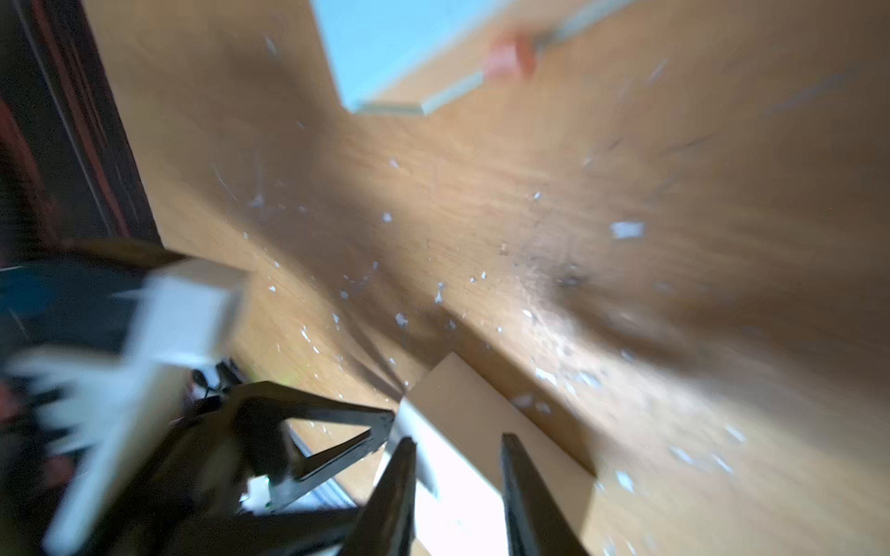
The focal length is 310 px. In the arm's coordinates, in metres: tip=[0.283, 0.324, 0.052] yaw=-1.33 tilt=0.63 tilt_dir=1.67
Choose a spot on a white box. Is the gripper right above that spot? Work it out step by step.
White box: pixel (461, 500)
Going straight down, the gripper lands at: (525, 372)
Error right in the picture ≈ -0.007 m
Error up in the picture ≈ -0.038 m
Picture right, in the arm's axes = (cos(yaw), sin(yaw)) = (cos(-1.33), sin(-1.33)) = (0.238, -0.971)
Picture up, in the arm's axes = (-sin(yaw), cos(yaw)) = (0.971, 0.238)
Move = error right * picture right + error up * picture up = -0.007 * (0.238, -0.971) + (-0.038) * (0.971, 0.238) = (-0.039, -0.002) m
New position = tip + move = (0.283, 0.324) + (-0.039, -0.002) = (0.244, 0.322) m
Length of the move = sqrt((-0.039)^2 + (-0.002)^2) = 0.039 m
Lined up (within 0.02 m)? 0.039 >= 0.02, so no
